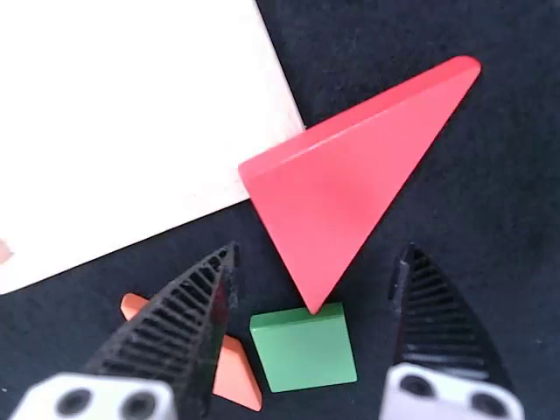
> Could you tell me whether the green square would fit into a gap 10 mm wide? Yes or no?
no
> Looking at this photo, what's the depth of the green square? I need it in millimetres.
154 mm
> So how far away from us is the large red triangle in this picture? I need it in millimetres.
121 mm
